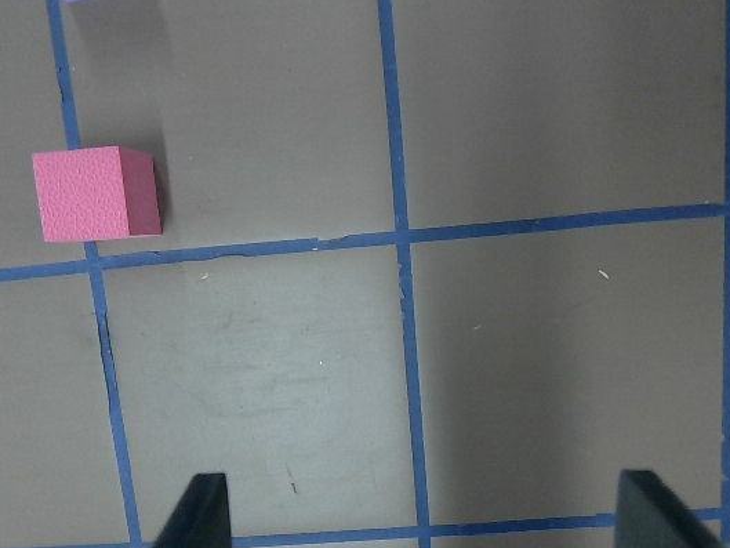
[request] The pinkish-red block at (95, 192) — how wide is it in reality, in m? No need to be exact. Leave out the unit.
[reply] 0.08
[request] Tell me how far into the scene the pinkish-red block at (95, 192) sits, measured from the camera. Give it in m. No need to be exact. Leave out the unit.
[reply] 0.43
